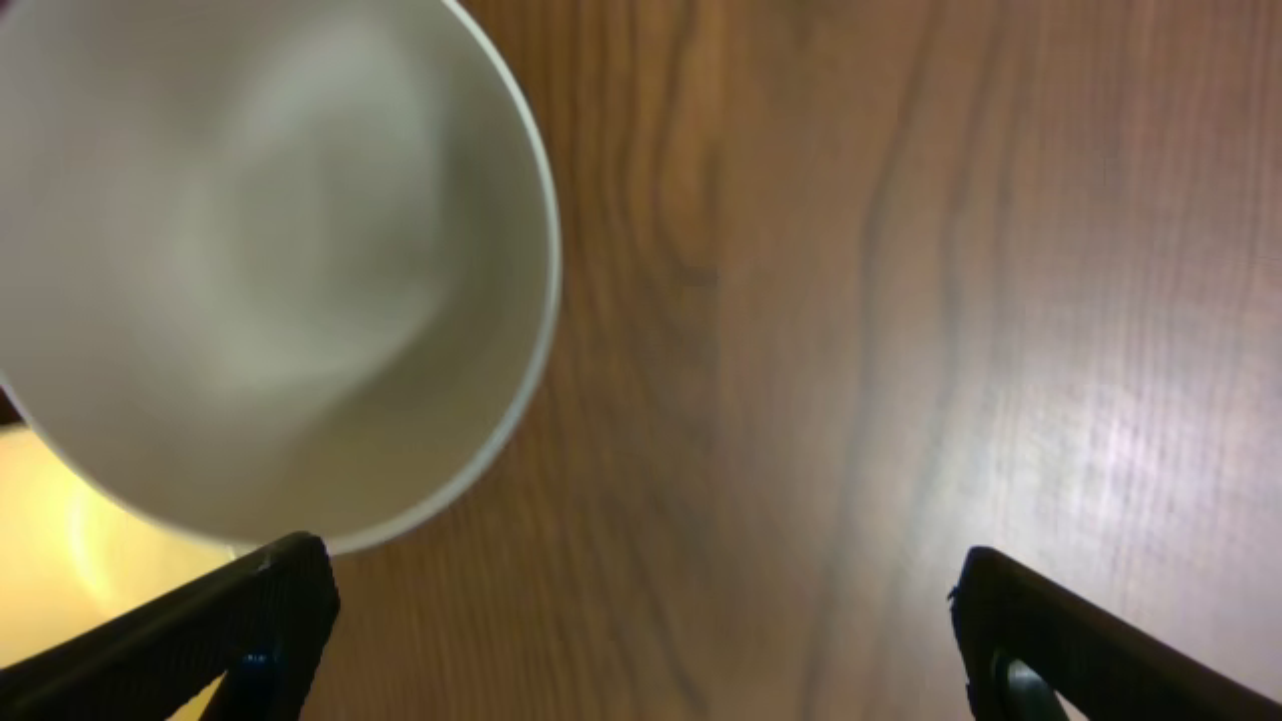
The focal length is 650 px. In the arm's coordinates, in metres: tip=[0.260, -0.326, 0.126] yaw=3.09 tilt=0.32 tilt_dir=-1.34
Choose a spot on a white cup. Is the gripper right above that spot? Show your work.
White cup: pixel (283, 247)
Where the gripper would land: (672, 411)
Offset right in the picture ≈ -0.141 m
Offset up in the picture ≈ 0.057 m
Picture right, in the arm's axes = (cos(yaw), sin(yaw)) = (cos(3.09), sin(3.09)) = (-0.999, 0.052)
Picture up, in the arm's axes = (-sin(yaw), cos(yaw)) = (-0.052, -0.999)
Move = offset right × picture right + offset up × picture up = -0.141 × (-0.999, 0.052) + 0.057 × (-0.052, -0.999) = (0.138, -0.064) m
Target = tip + move = (0.260, -0.326) + (0.138, -0.064) = (0.398, -0.390) m
Distance to move = √(0.138² + (-0.064)²) = 0.152 m
Lined up (within 0.02 m)? 0.152 ≥ 0.02, so no
